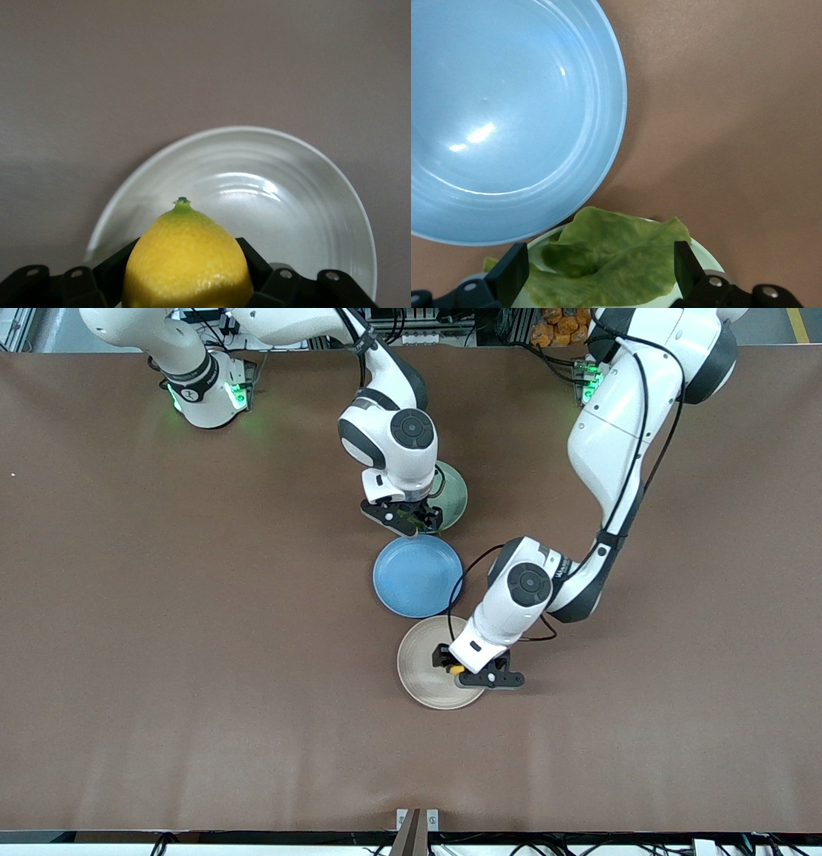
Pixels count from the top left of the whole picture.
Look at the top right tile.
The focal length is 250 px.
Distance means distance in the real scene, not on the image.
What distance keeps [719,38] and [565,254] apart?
0.643 feet

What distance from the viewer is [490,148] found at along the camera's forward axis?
0.597 feet

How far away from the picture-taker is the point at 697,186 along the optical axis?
201mm

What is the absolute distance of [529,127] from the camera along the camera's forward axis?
0.595ft

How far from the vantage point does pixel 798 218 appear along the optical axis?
21.0cm

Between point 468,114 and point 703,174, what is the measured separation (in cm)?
18.3

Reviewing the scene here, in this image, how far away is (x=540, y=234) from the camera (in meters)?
0.183

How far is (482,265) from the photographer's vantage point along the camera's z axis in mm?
200

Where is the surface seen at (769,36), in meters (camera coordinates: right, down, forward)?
(0.115, -0.091, 0.187)

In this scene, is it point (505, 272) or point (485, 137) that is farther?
point (485, 137)

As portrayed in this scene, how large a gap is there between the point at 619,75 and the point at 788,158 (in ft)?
0.508

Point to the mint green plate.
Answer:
[705,258]

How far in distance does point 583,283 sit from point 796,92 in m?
0.218

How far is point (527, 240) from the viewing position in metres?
0.185

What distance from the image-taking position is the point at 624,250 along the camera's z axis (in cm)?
18.0

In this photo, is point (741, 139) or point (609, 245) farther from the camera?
point (741, 139)

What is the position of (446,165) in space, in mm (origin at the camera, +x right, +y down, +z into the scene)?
(-126, 8, 181)

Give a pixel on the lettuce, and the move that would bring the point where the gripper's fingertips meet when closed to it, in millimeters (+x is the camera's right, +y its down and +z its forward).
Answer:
(609,256), offset (5, 15, 17)

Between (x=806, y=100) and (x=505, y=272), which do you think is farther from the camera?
(x=806, y=100)
